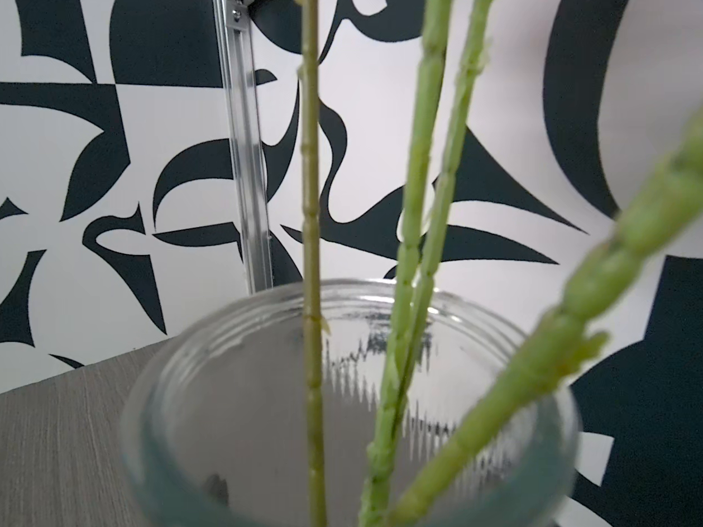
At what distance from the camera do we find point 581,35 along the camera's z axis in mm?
209

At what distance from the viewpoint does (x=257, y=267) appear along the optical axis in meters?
0.582

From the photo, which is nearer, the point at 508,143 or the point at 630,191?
the point at 630,191

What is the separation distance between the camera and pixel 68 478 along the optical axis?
0.289 m

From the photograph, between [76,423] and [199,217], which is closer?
[76,423]

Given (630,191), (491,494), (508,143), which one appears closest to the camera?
(491,494)

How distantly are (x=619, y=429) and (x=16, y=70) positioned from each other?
1.988ft

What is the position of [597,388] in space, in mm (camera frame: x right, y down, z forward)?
(154, 74, 230)

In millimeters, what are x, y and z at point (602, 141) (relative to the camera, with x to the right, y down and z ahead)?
(139, -63, 210)

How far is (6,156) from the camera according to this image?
1.336ft

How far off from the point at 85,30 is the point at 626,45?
505mm

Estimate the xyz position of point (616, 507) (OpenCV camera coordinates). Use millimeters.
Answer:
(168, 144, 229)

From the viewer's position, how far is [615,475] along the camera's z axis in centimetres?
22.8

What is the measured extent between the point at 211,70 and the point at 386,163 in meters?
0.306

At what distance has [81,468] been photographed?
11.67 inches

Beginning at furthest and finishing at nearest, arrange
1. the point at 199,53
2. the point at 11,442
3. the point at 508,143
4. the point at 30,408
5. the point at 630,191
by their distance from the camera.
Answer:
the point at 199,53, the point at 30,408, the point at 11,442, the point at 508,143, the point at 630,191

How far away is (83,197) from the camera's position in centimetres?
45.3

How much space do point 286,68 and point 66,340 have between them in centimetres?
41.6

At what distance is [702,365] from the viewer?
188 mm

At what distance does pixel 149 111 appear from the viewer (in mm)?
474

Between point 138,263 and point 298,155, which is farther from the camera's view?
point 138,263

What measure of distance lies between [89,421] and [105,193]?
254mm

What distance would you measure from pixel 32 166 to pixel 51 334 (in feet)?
0.618
